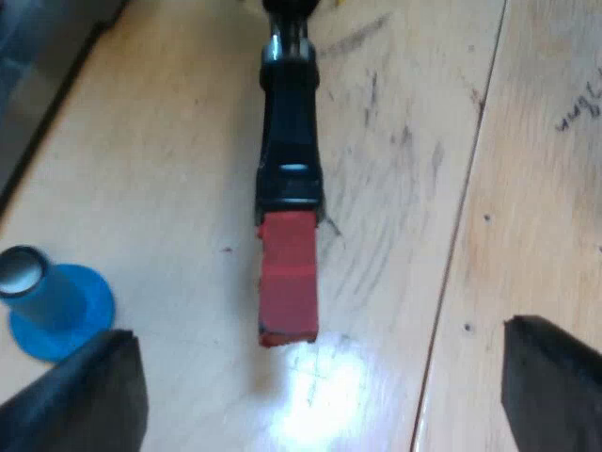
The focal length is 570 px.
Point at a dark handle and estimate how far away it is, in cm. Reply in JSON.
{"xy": [287, 132], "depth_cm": 21.9}
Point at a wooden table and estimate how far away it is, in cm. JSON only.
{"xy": [160, 141], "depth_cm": 34.6}
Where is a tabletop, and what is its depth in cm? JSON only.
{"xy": [527, 235], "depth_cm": 33.6}
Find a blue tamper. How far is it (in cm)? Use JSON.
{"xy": [56, 301], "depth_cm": 25.4}
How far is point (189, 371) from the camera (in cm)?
29.3
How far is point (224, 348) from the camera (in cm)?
29.8
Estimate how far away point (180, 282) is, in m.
0.311
